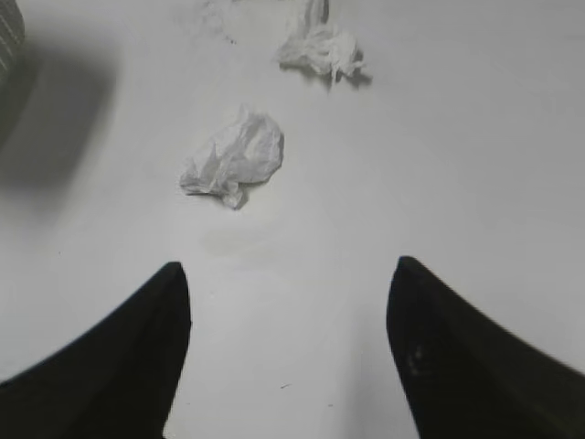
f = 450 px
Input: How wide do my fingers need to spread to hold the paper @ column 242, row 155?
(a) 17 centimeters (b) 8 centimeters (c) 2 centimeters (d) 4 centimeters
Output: (d) 4 centimeters
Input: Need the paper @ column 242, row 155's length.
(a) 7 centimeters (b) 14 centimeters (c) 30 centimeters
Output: (a) 7 centimeters
